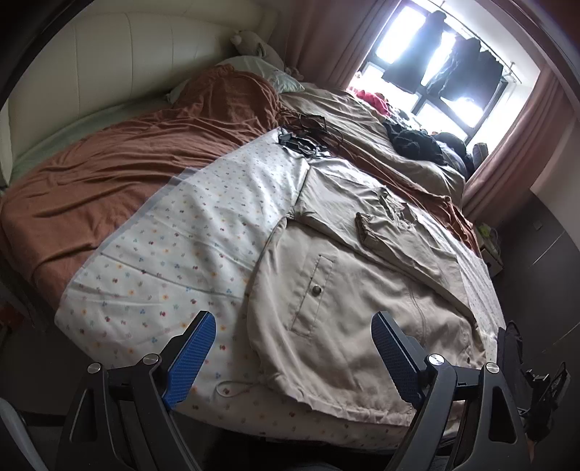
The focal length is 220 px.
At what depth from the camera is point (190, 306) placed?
24.8 cm

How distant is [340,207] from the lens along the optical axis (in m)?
0.55

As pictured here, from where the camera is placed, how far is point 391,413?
243mm

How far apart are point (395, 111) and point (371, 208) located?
1.64 meters

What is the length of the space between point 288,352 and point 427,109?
2.74m

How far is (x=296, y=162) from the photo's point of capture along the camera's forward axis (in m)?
0.63

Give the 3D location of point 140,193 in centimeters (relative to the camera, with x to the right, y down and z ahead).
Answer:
(-27.0, -10.5, 32.5)

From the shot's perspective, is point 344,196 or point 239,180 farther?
point 344,196

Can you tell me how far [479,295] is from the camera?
2.095ft

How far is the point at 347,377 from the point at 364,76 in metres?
2.58

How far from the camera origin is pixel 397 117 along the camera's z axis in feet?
4.86

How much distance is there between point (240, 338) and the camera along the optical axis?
0.25m

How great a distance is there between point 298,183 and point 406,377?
1.750 feet

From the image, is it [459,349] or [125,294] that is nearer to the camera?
[125,294]

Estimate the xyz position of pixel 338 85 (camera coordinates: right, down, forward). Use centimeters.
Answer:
(32.8, -113.9, 119.0)

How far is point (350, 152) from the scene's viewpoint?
33.25 inches

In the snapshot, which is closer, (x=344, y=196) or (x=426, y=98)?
(x=344, y=196)
